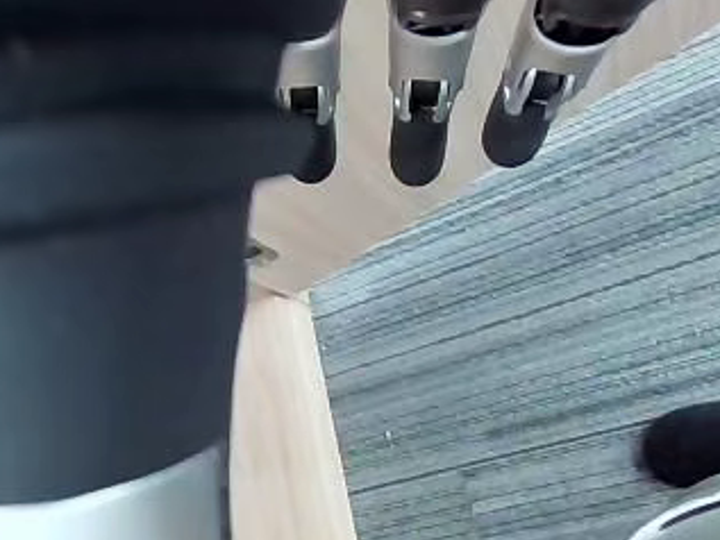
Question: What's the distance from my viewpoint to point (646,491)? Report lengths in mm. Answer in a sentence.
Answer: The distance from the camera to point (646,491) comes out to 566 millimeters.

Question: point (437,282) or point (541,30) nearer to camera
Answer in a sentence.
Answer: Out of point (437,282) and point (541,30), closest to the camera is point (541,30).

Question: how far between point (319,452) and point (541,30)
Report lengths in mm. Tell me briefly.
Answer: distance from point (319,452) to point (541,30) is roughly 566 millimeters

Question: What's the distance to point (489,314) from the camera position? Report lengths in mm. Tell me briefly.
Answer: Looking through the camera, point (489,314) is about 649 millimeters away.

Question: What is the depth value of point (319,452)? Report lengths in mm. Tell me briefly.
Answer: The picture puts point (319,452) at a depth of 646 millimeters.

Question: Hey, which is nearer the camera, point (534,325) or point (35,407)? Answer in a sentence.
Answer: Of the two, point (534,325) and point (35,407), the one nearest the camera is point (35,407).

